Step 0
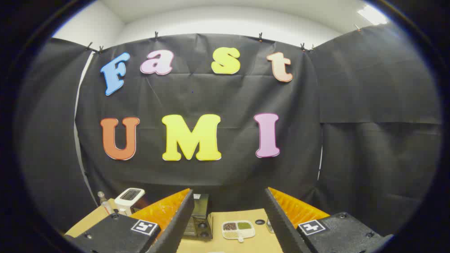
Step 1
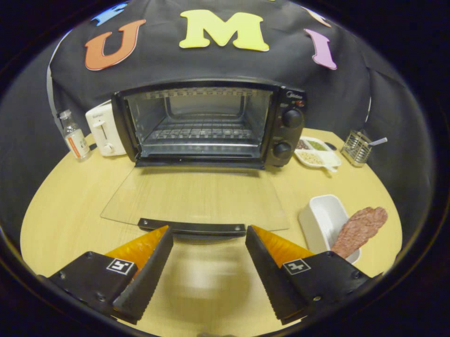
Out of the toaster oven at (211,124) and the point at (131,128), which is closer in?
point at (131,128)
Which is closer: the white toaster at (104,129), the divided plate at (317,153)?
white toaster
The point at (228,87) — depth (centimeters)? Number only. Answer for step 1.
20.1
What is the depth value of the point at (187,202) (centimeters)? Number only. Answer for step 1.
24.0
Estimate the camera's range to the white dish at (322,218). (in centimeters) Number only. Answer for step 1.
20.8
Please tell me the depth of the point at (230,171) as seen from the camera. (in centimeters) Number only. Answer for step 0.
82.3
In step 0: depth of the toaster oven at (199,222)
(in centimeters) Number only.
41.2
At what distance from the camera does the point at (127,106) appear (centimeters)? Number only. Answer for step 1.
20.6
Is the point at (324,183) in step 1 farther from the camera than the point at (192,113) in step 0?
No
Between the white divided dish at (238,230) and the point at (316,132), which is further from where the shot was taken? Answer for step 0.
point at (316,132)
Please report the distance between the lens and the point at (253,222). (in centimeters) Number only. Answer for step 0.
59.1
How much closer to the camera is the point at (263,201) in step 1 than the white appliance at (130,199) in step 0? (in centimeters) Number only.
28.2
